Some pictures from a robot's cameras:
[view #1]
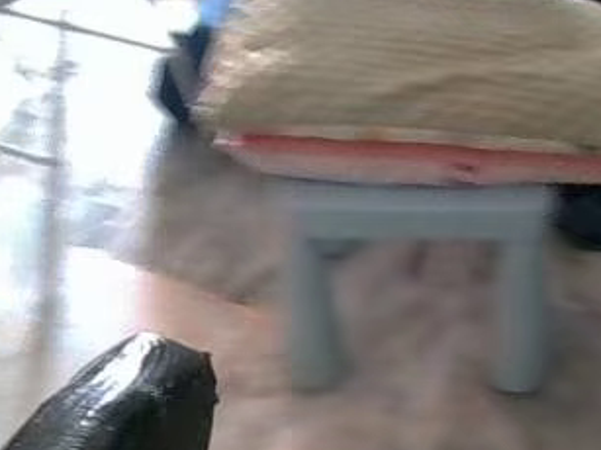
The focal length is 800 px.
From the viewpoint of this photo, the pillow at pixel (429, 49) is 77.7 centimetres away.
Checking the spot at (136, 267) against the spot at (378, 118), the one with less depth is the spot at (378, 118).
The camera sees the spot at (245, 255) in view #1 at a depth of 115.5 centimetres.
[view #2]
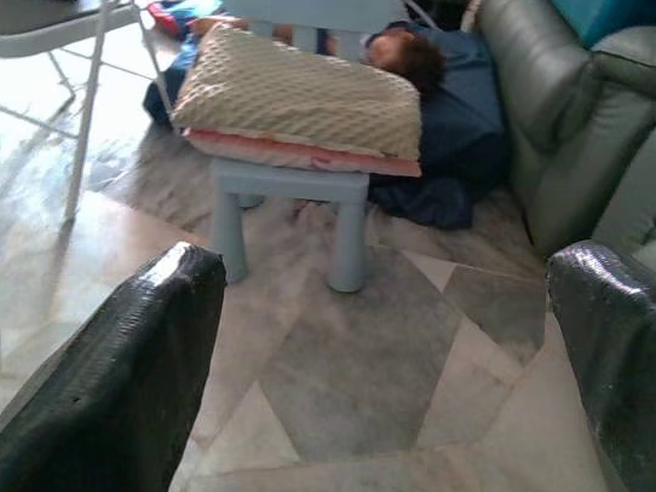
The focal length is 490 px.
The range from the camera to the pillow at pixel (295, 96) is 83.5 centimetres.
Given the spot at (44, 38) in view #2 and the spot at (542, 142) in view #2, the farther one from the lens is the spot at (542, 142) in view #2.
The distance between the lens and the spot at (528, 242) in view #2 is 119.5 centimetres.
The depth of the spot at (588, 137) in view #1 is 73.2 centimetres.
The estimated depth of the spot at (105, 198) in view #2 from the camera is 118.6 centimetres.
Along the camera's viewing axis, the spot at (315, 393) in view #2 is 88.5 centimetres out.
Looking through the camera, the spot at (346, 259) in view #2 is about 98.5 centimetres away.
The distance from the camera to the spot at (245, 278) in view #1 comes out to 111.9 centimetres.
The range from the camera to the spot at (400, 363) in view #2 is 93.9 centimetres.
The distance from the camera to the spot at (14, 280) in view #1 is 116.2 centimetres.
